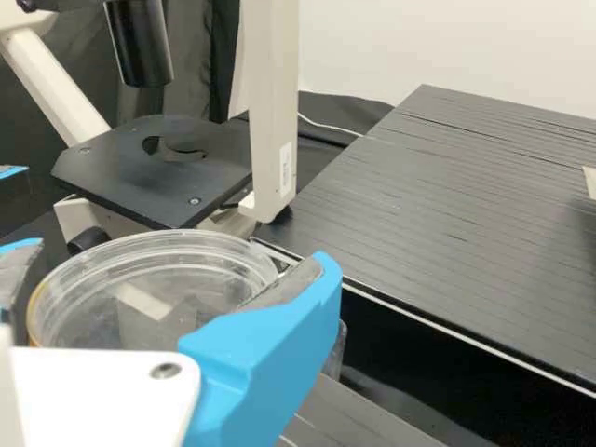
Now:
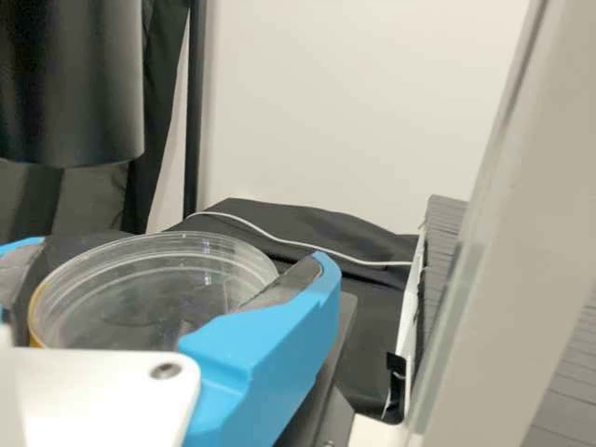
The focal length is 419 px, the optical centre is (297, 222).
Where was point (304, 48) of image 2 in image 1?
[328, 29]
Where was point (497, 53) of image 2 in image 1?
[477, 27]
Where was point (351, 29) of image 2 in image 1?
[362, 12]
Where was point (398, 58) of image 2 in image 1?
[399, 34]
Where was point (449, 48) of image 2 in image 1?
[438, 25]
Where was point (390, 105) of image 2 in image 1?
[395, 73]
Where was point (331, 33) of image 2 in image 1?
[347, 16]
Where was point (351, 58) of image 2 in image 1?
[363, 35]
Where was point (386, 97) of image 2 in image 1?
[392, 66]
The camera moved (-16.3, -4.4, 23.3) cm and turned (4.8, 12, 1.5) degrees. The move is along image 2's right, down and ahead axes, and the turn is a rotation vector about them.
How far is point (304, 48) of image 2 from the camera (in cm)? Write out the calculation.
In image 1: (328, 29)
Lens distortion: small
With the camera's turn undone = (328, 29) rotated by (-4.8, -12, -1.5) degrees = (236, 69)
Parallax in x = 236 - 304 = -68 px
Pixels from centre = 236 - 297 = -61 px
Depth = (focal length · move right - pixels from centre · move ahead) / parallax = (419 · (-16.3) - (-61) · 23.3) / (-68) = (-6829.7 - (-1421.3)) / (-68) = -5408.4 / (-68) = 79.5 cm
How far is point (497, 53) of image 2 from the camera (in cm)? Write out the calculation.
In image 1: (477, 27)
Lens distortion: small
With the camera's turn undone = (477, 27) rotated by (-4.8, -12, -1.5) degrees = (372, 75)
Parallax in x = 372 - 497 = -125 px
Pixels from centre = 372 - 297 = 75 px
Depth = (focal length · move right - pixels from centre · move ahead) / parallax = (419 · (-16.3) - 75 · 23.3) / (-125) = (-6829.7 - 1747.5) / (-125) = -8577.2 / (-125) = 68.6 cm
